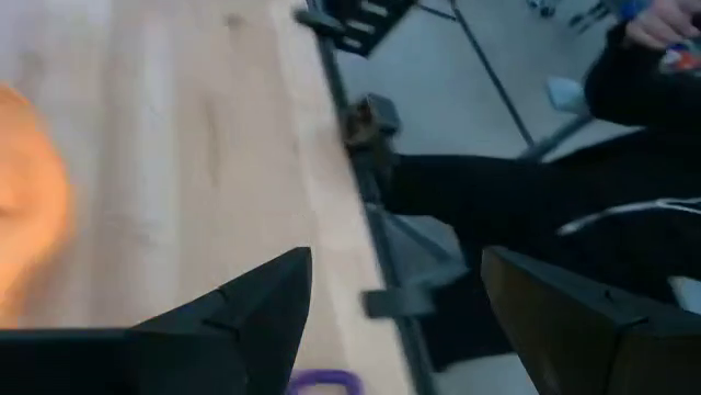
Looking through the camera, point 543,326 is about 3.0 inches away.
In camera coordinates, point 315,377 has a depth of 9.4 inches.
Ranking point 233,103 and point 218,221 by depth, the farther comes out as point 233,103.
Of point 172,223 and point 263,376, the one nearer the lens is point 263,376.
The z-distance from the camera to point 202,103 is 11.8 inches.
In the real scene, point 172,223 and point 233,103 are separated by 5.1 inches, point to point.
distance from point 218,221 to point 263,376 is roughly 8.3 inches
